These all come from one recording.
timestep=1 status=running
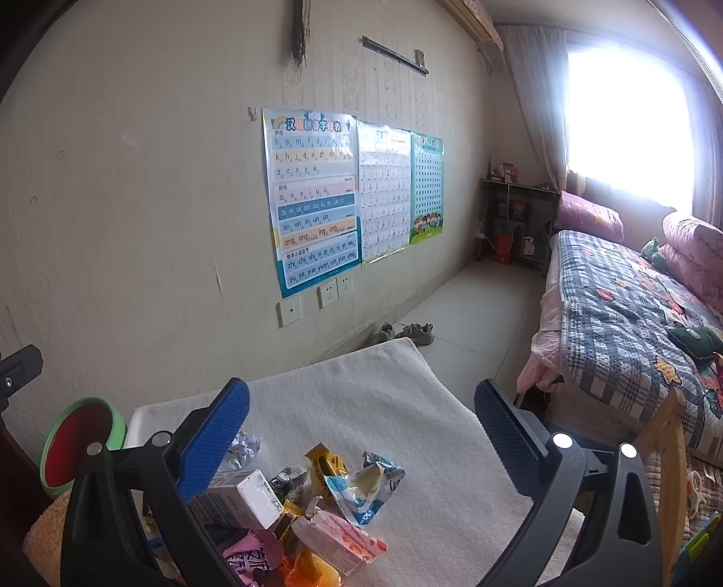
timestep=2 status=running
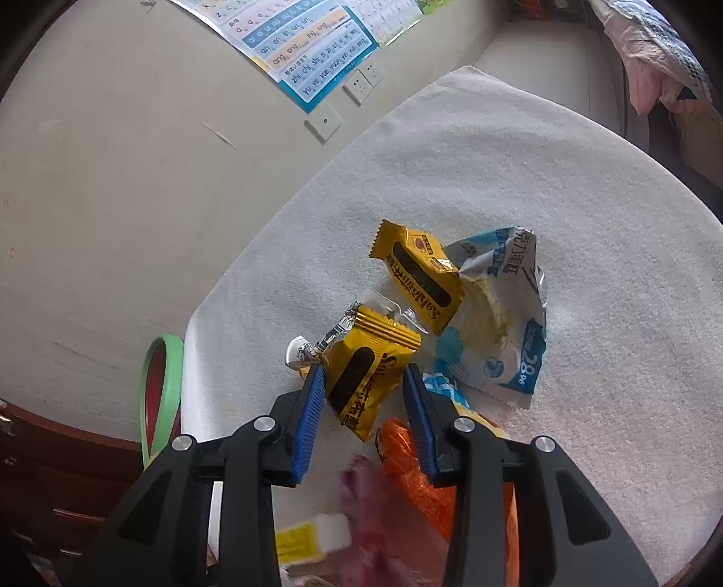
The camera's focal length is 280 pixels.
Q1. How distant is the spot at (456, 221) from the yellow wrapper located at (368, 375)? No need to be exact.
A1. About 0.13 m

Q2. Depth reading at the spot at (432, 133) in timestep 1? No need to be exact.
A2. About 1.28 m

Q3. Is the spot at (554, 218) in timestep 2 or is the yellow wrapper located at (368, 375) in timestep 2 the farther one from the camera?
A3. The spot at (554, 218) in timestep 2

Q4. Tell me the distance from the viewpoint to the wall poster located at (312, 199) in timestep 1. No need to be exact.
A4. About 0.84 m

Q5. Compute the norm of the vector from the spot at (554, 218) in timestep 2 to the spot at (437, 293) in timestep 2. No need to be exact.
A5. About 0.10 m

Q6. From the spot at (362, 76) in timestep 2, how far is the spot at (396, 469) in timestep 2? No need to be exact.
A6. About 0.92 m

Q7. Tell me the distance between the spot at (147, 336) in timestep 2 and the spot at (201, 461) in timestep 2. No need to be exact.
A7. About 0.65 m

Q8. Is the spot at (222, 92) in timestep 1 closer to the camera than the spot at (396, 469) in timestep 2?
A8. No

